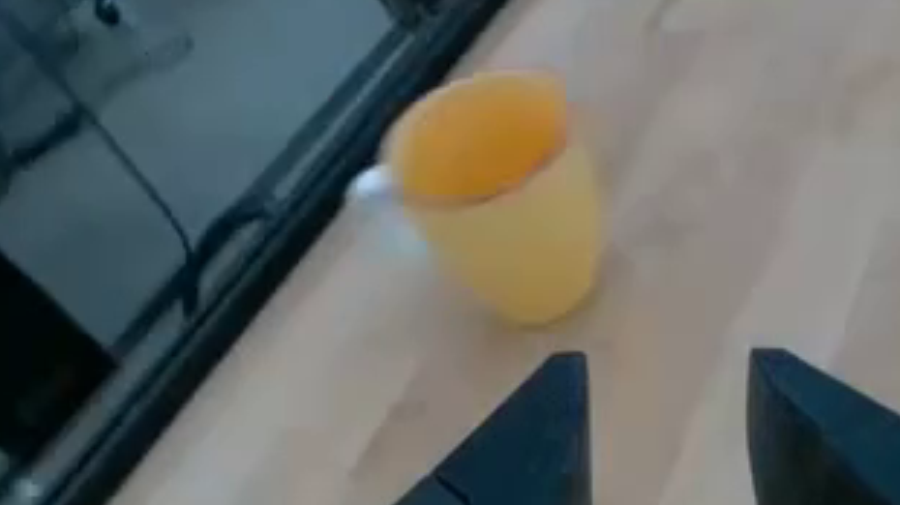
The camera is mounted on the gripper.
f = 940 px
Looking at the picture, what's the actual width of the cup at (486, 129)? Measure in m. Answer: 0.112 m
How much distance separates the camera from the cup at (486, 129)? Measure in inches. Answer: 17.2 in
